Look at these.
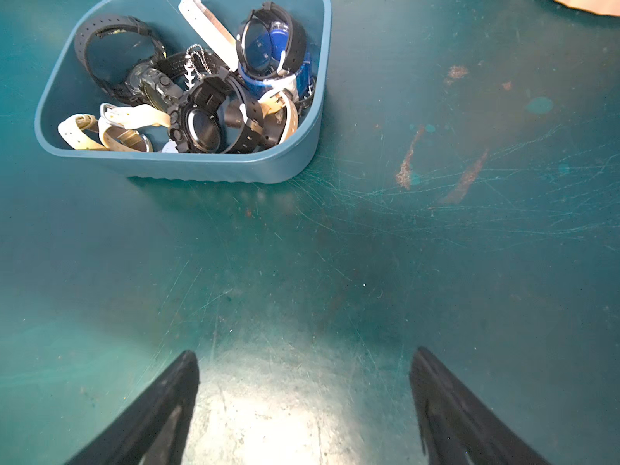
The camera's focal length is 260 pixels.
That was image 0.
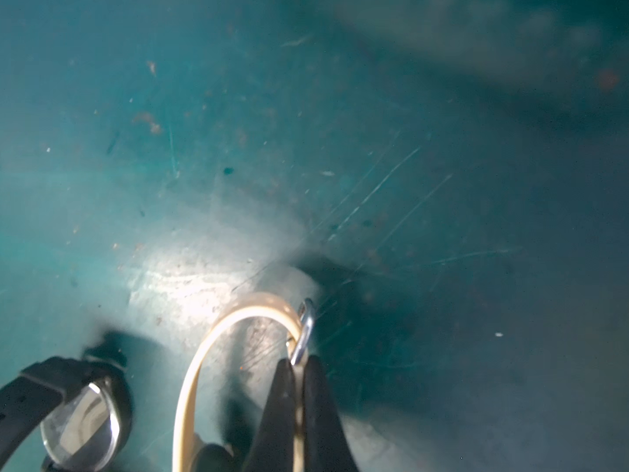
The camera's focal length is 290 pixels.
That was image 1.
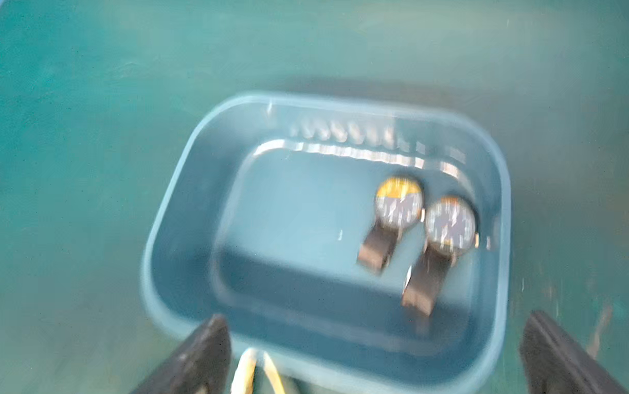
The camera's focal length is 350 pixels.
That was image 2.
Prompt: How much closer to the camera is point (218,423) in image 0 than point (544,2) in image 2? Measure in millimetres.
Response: 109 millimeters.

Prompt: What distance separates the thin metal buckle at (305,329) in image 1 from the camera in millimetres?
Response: 100 millimeters.

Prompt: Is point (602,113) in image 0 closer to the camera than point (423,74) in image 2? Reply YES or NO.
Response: YES.

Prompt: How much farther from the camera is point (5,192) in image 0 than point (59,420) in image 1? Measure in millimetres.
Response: 151 millimeters.

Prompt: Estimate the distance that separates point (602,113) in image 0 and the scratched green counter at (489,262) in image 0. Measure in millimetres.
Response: 152 millimeters.

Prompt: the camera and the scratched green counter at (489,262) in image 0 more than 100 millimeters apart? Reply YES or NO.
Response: YES.

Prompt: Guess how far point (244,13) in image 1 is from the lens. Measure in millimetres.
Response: 120 millimeters.

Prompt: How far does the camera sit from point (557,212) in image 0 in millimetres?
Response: 203 millimeters.

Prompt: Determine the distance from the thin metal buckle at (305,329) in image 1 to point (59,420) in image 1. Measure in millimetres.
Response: 118 millimeters.

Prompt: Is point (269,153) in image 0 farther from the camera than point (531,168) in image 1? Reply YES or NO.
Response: YES.

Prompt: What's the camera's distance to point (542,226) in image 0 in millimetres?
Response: 202 millimeters.

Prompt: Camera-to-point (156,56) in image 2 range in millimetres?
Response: 436 millimeters.

